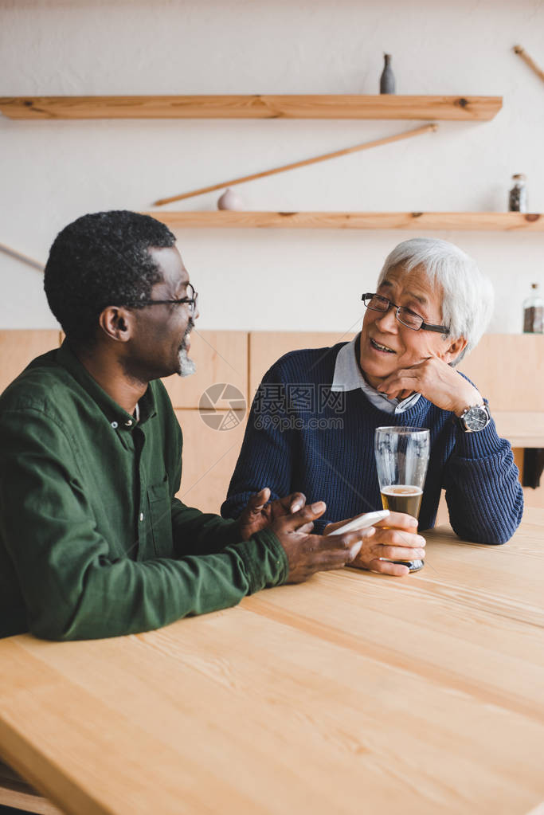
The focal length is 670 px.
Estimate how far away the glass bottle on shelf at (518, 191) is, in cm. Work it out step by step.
Edge pixels: (517, 173), (517, 212)
Physical span ≈ 19.0 cm
Span in the image = 212 - 173 = 39 px
Depth = focal length · physical span / span in the image = 670 · 19.0 / 39 = 326.4 cm
